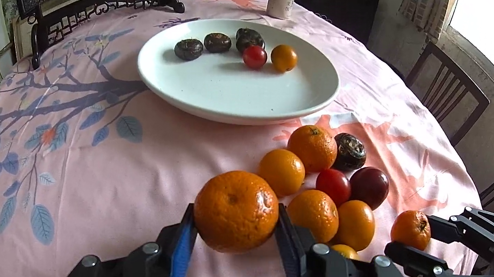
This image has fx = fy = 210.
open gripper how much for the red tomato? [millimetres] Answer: Approx. 31 millimeters.
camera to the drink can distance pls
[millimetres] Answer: Approx. 420 millimeters.
